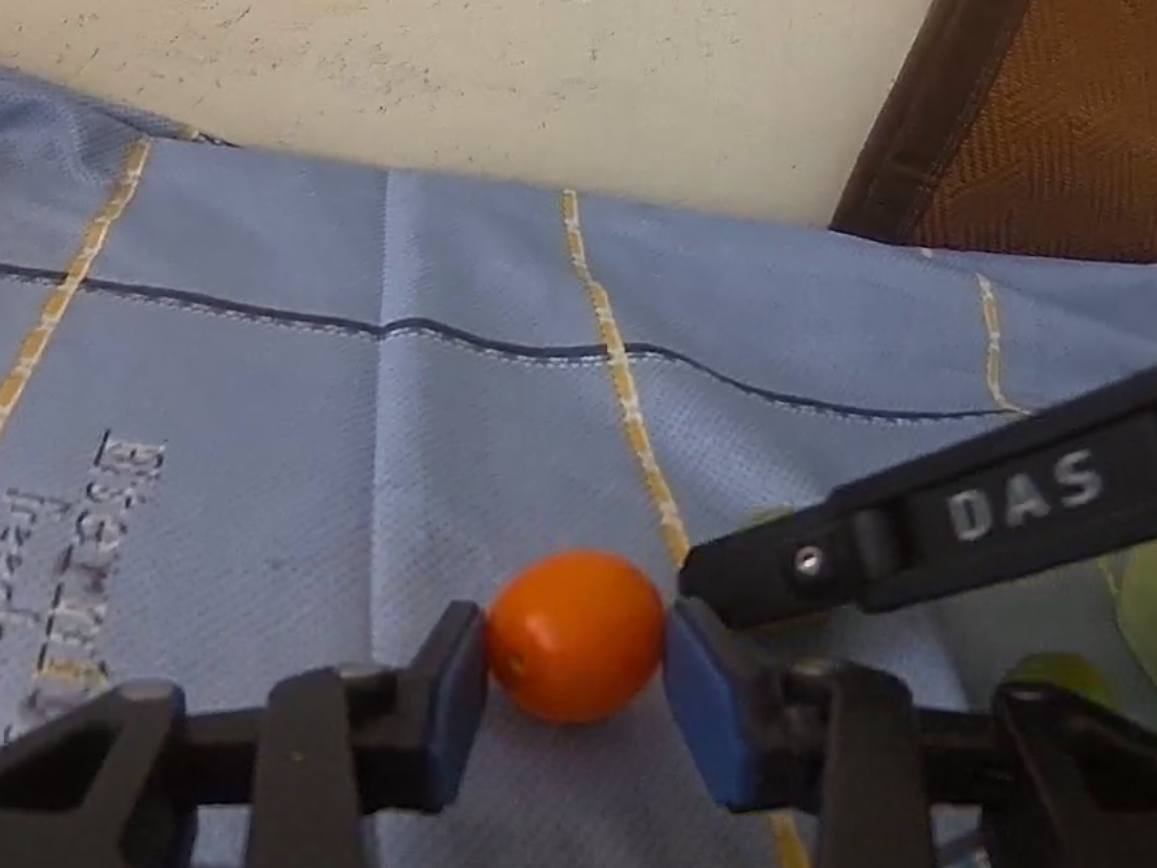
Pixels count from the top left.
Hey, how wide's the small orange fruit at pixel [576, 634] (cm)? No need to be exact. About 3 centimetres, judging by the image.
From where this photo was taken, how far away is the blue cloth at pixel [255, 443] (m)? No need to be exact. Roughly 0.21 metres from the viewpoint.
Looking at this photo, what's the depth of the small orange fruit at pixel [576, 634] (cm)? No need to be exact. That's 15 centimetres.
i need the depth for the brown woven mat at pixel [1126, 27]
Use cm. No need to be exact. Approximately 33 centimetres.
